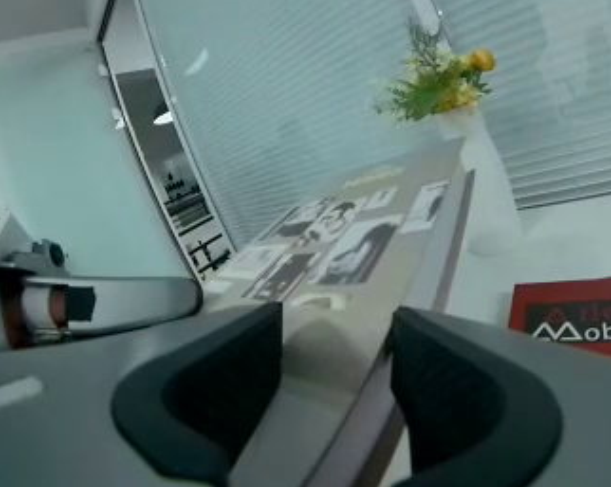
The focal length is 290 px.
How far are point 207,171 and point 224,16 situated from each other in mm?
646

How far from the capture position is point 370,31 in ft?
1.534

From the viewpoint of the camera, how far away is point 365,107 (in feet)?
1.883

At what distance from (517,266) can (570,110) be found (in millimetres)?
288

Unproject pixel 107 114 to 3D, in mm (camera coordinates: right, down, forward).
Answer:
(-1446, -830, 1703)

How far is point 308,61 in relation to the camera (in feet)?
1.973

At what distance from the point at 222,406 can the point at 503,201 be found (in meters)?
0.424

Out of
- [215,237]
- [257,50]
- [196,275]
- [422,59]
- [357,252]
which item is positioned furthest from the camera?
[215,237]

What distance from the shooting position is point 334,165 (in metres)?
0.718

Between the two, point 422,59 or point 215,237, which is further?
point 215,237

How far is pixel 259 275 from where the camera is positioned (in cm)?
15.8

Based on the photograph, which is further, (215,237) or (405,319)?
(215,237)

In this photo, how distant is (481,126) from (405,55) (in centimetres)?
24.9

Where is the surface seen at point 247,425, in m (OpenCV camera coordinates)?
(-0.019, 0.060, 0.092)

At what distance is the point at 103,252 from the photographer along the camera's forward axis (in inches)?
68.77

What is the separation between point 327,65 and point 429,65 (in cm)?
35.2

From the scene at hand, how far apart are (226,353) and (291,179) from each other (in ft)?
2.636

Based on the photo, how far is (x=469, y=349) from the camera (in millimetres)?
67

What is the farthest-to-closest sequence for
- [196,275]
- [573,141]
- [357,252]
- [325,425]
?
[196,275]
[573,141]
[357,252]
[325,425]

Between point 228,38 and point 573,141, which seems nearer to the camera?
point 573,141

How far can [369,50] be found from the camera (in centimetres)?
49.4

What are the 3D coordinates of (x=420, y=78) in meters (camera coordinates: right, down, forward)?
(0.153, -0.215, 0.318)

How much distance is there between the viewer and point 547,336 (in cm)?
20.8
